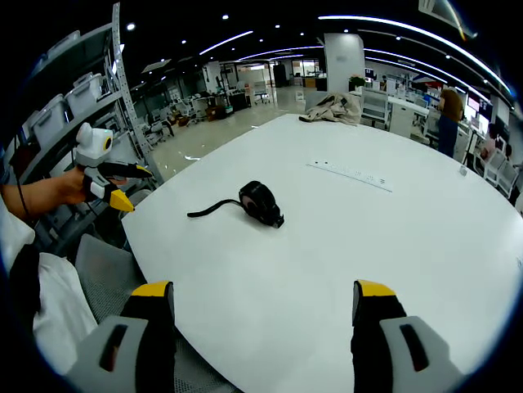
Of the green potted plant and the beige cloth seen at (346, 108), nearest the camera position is the beige cloth.
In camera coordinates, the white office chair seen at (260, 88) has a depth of 506.4 centimetres.
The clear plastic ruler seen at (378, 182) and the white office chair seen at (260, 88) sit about 603.8 centimetres from each other.
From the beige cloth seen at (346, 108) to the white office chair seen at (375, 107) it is 198.2 centimetres.
